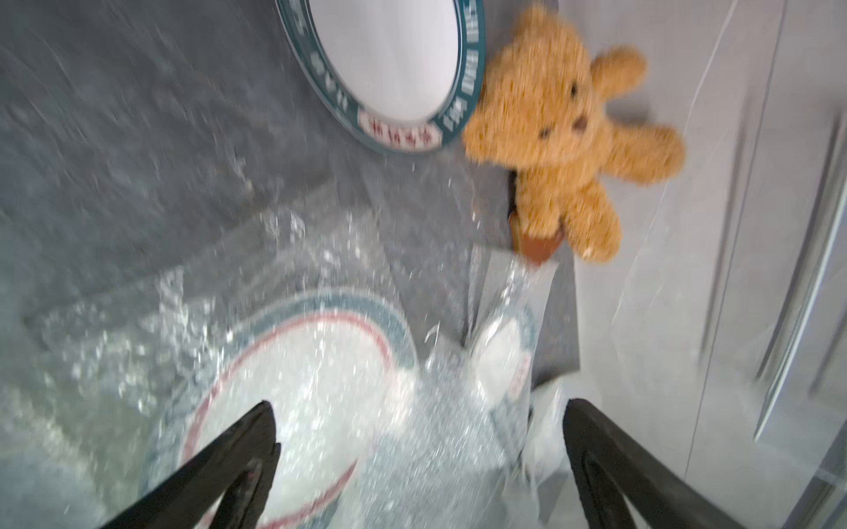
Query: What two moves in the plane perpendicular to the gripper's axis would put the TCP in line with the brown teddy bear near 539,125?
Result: You'd move 112 millimetres right and 66 millimetres up.
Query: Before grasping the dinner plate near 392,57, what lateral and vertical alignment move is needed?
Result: Roughly 23 millimetres left and 115 millimetres up.
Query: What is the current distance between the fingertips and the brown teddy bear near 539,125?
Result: Roughly 274 millimetres.
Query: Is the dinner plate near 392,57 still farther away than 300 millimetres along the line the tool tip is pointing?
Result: no
